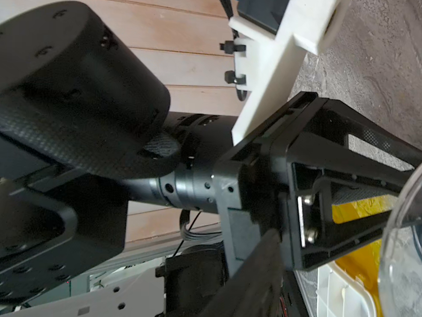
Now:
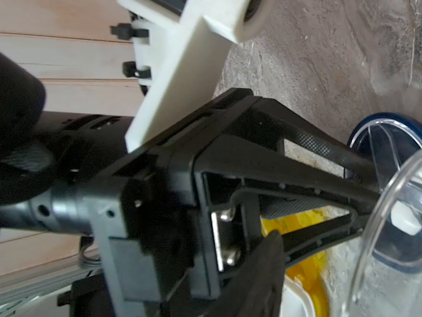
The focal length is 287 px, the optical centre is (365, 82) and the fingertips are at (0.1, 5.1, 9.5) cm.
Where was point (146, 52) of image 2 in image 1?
[243, 63]
